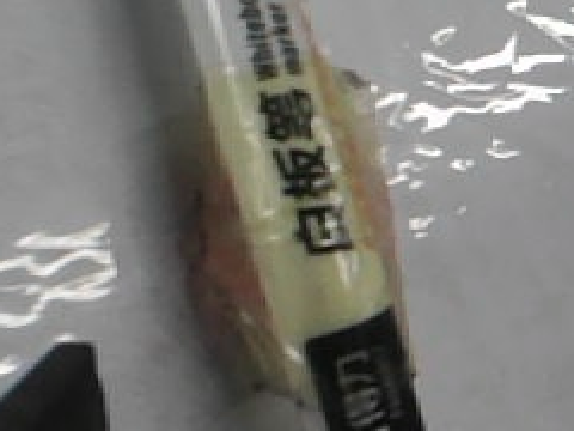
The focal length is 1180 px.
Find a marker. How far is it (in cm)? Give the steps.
Pixel: (326, 336)
Opposite edges: (237, 227), (369, 196)
Span in the image = sqrt((369 - 237)^2 + (227 - 196)^2) = 136 px
True span ≈ 1.7 cm
Depth = focal length * true span / span in the image = 1180 * 1.7 / 136 = 14.8 cm
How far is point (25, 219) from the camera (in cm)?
14.5
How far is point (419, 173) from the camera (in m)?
0.180
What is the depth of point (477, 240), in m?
0.184
